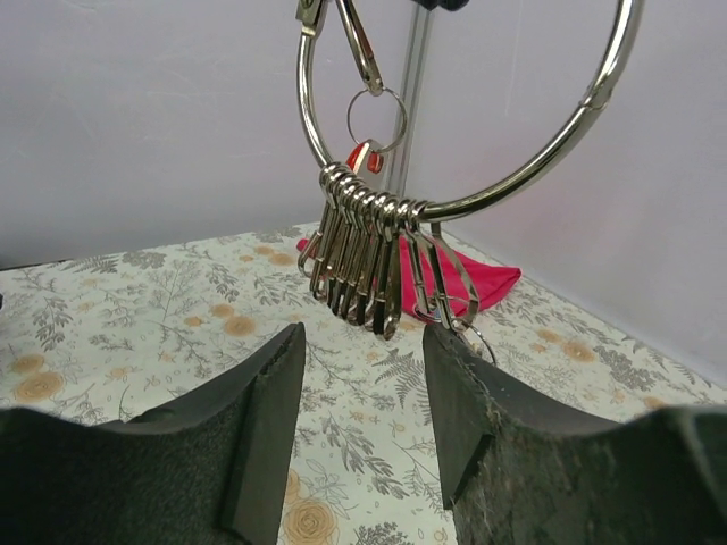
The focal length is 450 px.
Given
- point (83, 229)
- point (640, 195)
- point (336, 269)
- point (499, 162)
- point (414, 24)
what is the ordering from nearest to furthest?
point (336, 269) < point (640, 195) < point (83, 229) < point (499, 162) < point (414, 24)

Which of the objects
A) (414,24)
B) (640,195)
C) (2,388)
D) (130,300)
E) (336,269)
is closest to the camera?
(336,269)

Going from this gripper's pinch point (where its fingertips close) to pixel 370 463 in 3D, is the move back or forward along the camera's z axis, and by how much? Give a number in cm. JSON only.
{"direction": "forward", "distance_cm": 24.0}

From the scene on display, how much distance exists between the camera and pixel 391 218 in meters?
0.107

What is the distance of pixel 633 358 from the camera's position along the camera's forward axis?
57.9 centimetres

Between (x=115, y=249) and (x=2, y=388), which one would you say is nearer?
(x=2, y=388)

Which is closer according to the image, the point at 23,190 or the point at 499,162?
the point at 23,190

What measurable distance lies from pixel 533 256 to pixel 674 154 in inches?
10.06

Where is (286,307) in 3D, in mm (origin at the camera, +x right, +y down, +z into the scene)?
(-105, 38, 582)

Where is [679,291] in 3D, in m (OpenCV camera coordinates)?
(0.420, 0.018, 0.591)

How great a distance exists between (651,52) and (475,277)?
370mm

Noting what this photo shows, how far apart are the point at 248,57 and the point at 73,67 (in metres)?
0.242

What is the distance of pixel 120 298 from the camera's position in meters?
0.553

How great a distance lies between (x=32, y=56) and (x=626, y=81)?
76.7cm

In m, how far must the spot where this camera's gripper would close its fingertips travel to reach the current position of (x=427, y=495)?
0.277

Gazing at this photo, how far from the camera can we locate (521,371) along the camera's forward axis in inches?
20.70

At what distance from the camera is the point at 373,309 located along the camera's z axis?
11.7cm

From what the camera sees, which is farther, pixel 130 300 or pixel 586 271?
pixel 586 271

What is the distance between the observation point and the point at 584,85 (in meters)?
0.634

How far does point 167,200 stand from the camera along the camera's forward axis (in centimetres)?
72.6

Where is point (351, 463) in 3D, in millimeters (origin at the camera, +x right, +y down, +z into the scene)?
(-14, 162, 386)

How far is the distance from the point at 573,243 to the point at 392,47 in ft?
1.616

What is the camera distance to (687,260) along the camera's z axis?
57.6 centimetres

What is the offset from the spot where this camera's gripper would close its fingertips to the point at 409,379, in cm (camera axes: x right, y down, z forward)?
(4.7, 9.4, 34.1)

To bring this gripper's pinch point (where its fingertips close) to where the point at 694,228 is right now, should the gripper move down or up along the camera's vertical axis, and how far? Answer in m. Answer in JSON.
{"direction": "up", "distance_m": 0.081}

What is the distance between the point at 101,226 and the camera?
686 mm

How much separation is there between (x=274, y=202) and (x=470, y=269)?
15.30 inches
